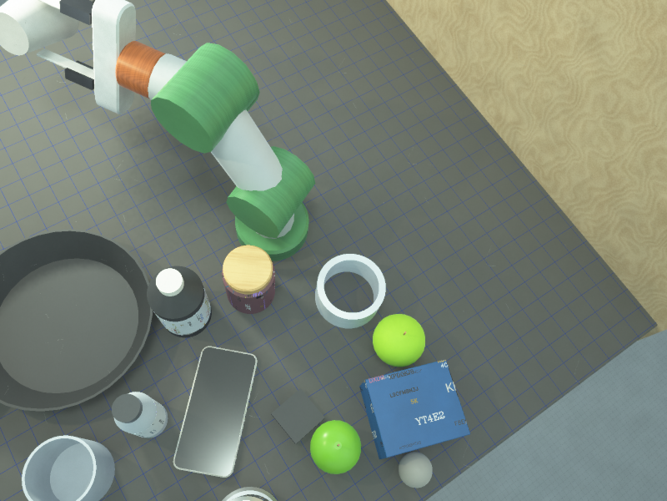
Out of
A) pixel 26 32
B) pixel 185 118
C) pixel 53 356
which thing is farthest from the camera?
pixel 53 356

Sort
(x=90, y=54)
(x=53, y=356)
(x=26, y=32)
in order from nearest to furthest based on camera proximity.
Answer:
1. (x=26, y=32)
2. (x=53, y=356)
3. (x=90, y=54)

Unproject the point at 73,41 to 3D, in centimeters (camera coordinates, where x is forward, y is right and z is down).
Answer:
(94.8, -43.1, -34.6)

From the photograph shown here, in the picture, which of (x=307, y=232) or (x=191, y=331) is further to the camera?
(x=307, y=232)

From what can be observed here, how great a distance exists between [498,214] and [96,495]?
0.677 meters

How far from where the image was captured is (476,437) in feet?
2.513

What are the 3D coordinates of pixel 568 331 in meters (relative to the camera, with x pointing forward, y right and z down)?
(0.834, 0.342, 0.119)

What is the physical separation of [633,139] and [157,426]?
2.271ft

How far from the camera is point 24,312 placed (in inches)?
30.33

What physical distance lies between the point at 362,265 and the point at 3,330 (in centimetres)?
48.8

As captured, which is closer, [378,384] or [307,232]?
[378,384]

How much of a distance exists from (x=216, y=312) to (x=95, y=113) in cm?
38.3

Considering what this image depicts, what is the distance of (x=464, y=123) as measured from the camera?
95.7cm

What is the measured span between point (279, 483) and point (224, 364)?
0.549ft

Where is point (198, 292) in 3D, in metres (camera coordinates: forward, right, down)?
(0.700, -0.165, 0.052)

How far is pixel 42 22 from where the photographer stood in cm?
69.1

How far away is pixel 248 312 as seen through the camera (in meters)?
0.789

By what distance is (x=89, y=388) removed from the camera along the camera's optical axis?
28.75 inches

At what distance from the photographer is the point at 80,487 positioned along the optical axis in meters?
0.698

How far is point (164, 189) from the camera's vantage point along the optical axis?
86.1cm

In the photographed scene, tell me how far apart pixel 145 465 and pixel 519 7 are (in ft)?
2.551

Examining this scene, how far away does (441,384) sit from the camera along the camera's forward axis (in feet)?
2.399
